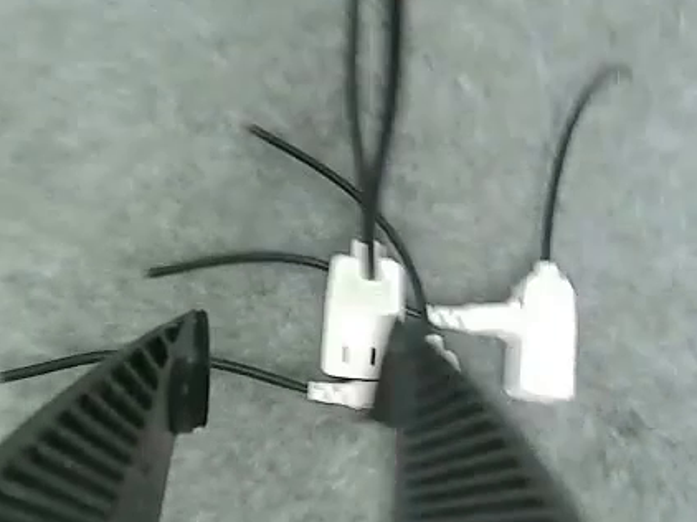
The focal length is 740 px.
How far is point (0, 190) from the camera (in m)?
0.32
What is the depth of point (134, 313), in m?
0.31
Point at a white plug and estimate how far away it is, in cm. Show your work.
Location: (364, 306)
Opposite edges: (326, 307), (401, 315)
Span in pixels = √((401 − 326)² + (315 − 307)²) = 75 px
Actual span ≈ 3.1 cm
Depth = focal length × actual span ÷ span in pixels = 740 × 3.1 ÷ 75 = 30.6 cm
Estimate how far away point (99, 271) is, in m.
0.32
